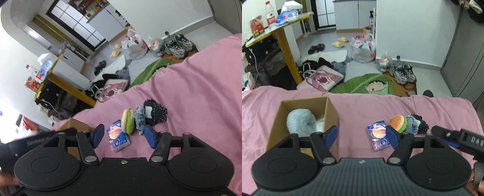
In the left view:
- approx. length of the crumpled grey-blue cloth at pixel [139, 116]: 5 centimeters
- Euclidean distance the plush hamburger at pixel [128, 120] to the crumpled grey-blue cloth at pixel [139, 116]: 3 centimeters
